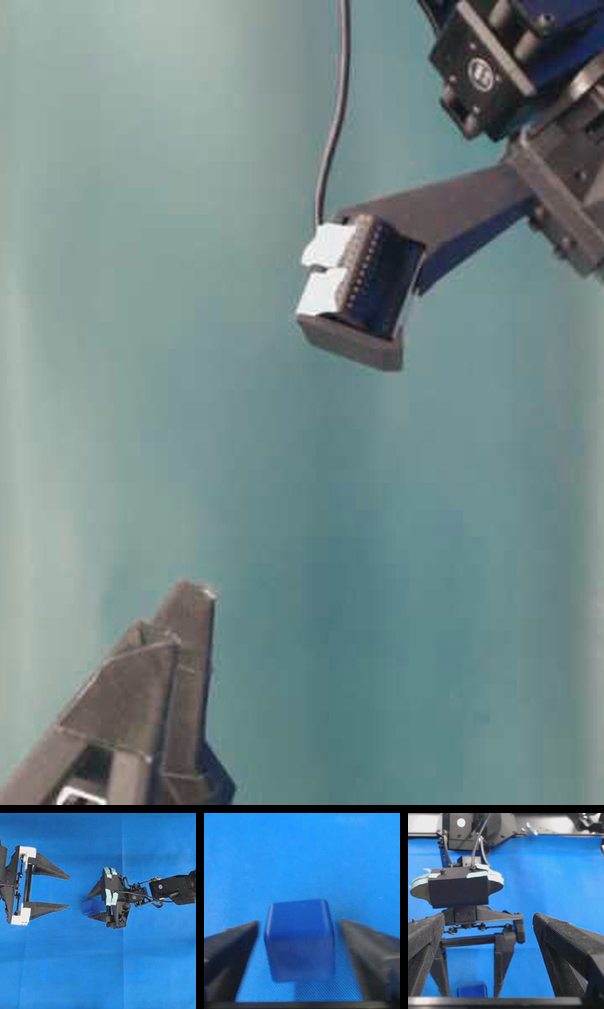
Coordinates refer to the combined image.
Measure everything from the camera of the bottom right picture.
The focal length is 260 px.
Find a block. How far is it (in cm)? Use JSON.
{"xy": [472, 992], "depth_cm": 35.4}
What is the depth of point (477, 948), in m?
0.447
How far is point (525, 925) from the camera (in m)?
0.483
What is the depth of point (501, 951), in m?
0.302
